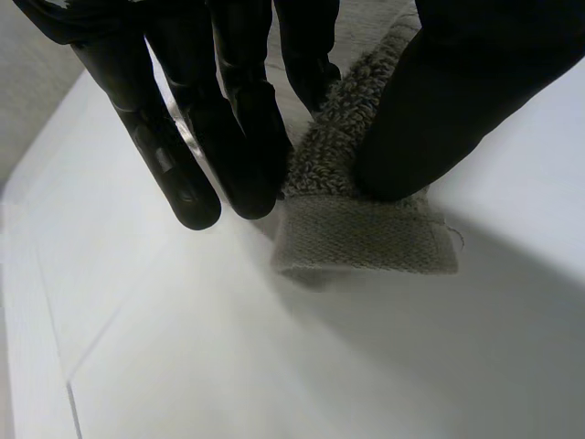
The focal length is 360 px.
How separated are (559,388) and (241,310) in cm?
16.2

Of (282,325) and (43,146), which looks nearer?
(282,325)

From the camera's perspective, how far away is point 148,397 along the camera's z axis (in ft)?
0.79

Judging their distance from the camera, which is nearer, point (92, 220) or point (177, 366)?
point (177, 366)

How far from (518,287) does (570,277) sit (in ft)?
0.06

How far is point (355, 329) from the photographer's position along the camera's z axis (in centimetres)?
18.2

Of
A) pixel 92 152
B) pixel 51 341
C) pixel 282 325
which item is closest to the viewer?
pixel 282 325

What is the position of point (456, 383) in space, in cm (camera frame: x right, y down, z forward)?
(6.9, 6.8, 15.0)

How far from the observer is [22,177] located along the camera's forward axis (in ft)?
1.99

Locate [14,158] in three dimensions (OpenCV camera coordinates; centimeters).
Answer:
(-51.2, -11.7, 65.1)

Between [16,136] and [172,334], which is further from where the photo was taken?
[16,136]

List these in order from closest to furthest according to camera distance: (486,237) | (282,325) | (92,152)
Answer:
(486,237) → (282,325) → (92,152)

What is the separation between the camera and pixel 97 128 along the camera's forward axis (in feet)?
1.56

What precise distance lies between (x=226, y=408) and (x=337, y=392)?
0.238ft

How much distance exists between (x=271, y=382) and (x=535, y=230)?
0.15m

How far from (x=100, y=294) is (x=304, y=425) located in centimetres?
22.6

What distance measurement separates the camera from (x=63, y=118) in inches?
23.51

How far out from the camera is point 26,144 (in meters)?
0.65

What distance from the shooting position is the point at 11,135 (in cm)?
63.5

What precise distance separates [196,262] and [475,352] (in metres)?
0.19

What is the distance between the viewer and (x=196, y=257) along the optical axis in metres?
0.27

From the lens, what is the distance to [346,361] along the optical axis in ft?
0.58

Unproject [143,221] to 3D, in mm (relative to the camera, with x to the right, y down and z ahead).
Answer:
(-134, -1, 318)
